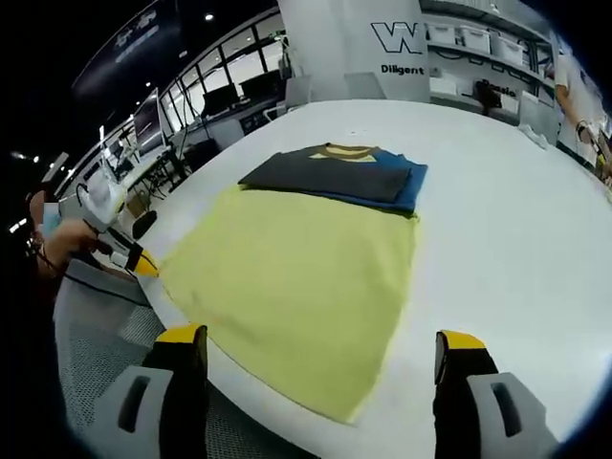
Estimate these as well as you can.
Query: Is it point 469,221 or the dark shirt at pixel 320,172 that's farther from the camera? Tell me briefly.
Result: It would be the dark shirt at pixel 320,172.
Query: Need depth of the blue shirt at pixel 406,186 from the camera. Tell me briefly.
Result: Roughly 27 cm from the viewpoint.
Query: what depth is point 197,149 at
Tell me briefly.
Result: It's about 216 cm away.
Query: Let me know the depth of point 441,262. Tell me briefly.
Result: 19 cm.
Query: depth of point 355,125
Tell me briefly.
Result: Estimated at 54 cm.
